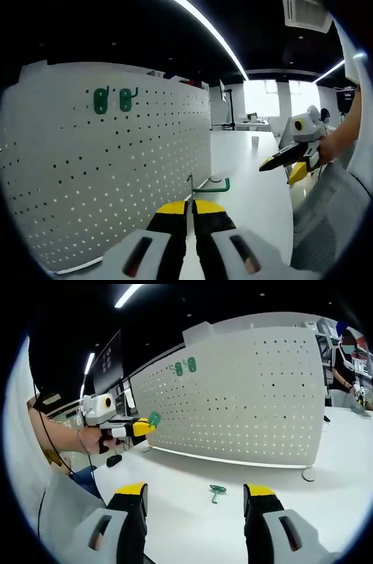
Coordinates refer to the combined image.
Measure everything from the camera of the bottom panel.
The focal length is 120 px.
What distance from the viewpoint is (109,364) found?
0.634 m

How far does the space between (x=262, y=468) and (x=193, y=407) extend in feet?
0.929

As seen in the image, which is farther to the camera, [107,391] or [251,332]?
[107,391]

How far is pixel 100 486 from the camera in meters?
0.346

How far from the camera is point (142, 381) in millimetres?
468

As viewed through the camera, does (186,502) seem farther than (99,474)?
No

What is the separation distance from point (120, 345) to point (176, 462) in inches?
29.40

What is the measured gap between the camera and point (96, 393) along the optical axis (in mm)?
867

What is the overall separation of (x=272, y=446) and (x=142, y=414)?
539 mm

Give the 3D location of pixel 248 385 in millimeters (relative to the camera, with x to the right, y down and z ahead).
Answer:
(132, -100, 262)

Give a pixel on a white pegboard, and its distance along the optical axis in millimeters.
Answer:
(251,395), 269 millimeters

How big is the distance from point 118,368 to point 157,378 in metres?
0.430

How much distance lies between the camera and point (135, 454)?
58.6 centimetres

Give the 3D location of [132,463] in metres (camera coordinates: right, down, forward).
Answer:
(-0.273, 0.164, 0.491)

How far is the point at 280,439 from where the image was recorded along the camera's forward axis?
260mm

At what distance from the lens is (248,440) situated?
1.034ft

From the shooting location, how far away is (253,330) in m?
0.195

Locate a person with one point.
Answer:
(345, 359)

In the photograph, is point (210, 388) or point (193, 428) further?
point (193, 428)
